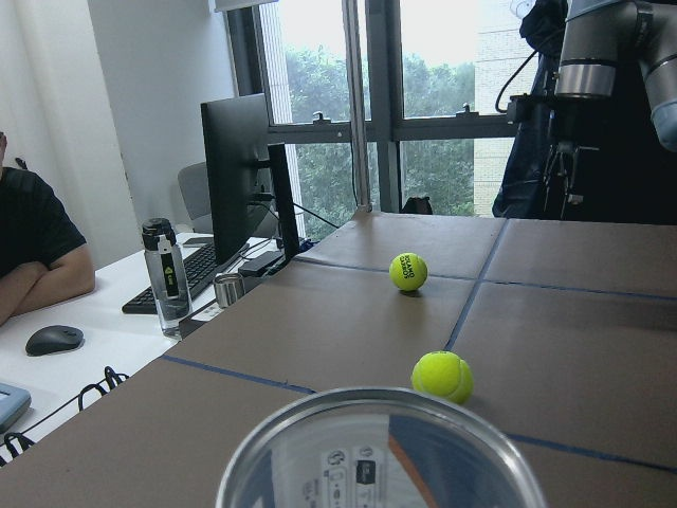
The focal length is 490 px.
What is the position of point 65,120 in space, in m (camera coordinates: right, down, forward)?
(-1.212, -0.605, 2.172)

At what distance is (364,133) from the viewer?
1.311 metres

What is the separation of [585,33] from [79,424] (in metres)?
0.809

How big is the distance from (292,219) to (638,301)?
76.1cm

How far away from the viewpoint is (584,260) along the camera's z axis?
0.957 metres

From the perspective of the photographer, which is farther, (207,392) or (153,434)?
(207,392)

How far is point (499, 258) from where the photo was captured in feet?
3.296

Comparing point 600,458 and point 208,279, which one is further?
point 208,279

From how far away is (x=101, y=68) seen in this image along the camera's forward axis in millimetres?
2038

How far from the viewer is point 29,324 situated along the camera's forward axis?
1111mm

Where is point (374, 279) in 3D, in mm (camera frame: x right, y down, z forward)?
(70, 45, 952)

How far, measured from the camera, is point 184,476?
50.9cm

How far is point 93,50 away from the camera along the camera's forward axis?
2.022 meters

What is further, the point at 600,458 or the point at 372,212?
the point at 372,212

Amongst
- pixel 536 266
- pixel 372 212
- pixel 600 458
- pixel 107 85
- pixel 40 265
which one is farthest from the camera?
pixel 107 85

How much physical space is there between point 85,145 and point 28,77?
0.362 m

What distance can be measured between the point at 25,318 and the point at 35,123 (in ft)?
4.566

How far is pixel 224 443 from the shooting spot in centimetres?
55.1

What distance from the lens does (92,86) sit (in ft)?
6.823

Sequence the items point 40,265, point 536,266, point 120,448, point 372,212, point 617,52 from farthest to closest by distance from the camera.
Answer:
1. point 372,212
2. point 40,265
3. point 536,266
4. point 617,52
5. point 120,448

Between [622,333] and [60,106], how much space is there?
2.311 meters

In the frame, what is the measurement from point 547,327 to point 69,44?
2182mm

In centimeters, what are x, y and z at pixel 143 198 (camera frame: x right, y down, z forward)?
(-89.8, -26.8, 225.8)
